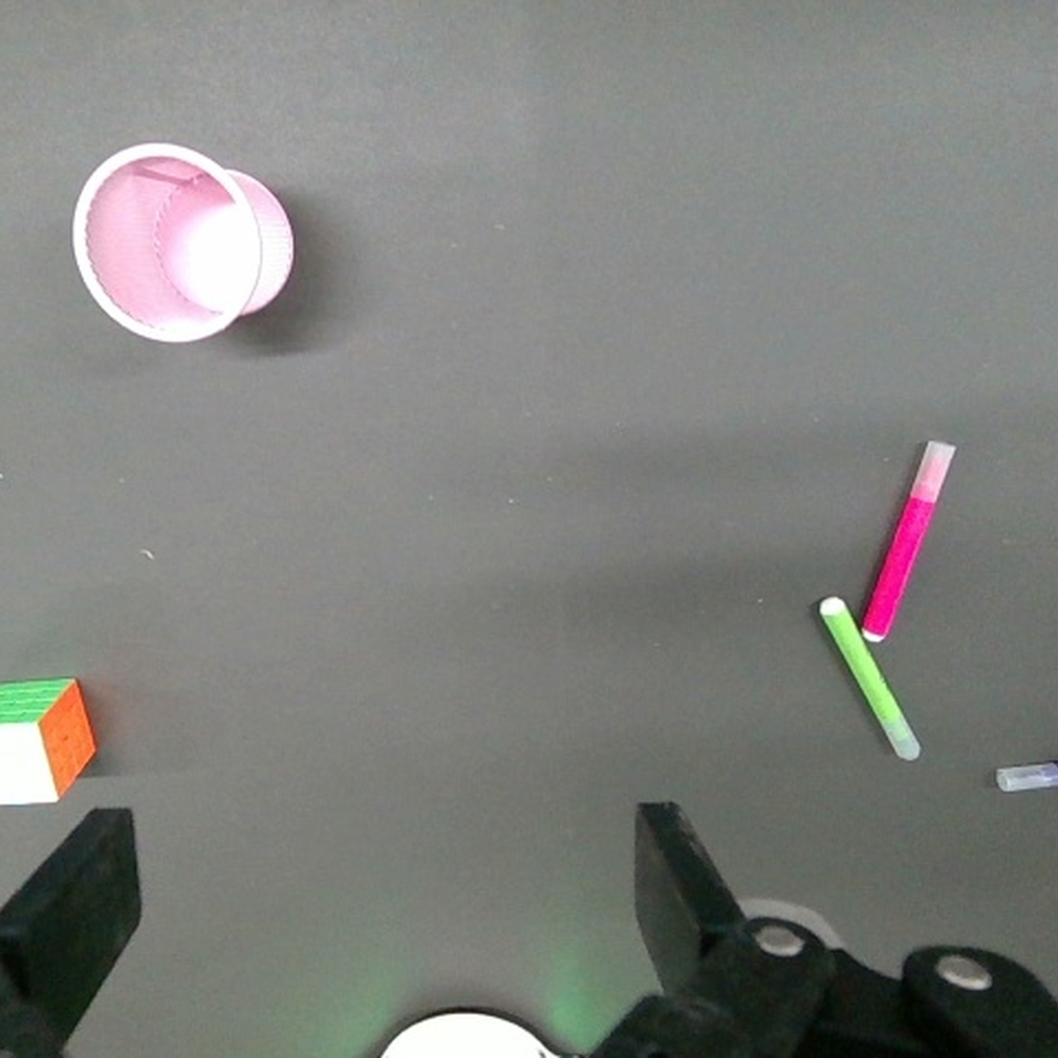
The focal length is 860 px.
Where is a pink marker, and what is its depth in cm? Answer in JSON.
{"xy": [929, 483], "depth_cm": 51.9}
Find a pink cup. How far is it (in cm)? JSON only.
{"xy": [184, 243], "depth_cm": 49.5}
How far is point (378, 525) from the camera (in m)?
0.550
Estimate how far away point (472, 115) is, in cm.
47.1
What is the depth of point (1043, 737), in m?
0.578
